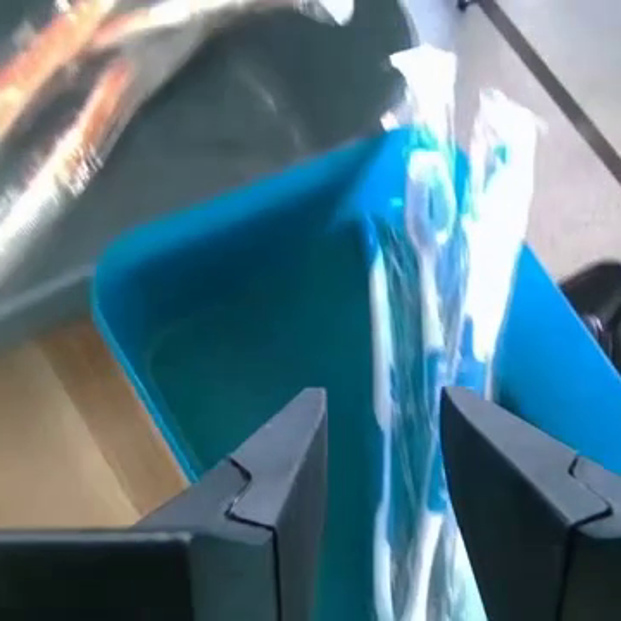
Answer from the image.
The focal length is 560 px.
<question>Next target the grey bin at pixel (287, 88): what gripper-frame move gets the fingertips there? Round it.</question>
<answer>You'd move 3 centimetres to the left, 6 centimetres up and 16 centimetres forward.</answer>
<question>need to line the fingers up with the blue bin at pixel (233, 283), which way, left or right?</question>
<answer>Going by the photo, left.</answer>
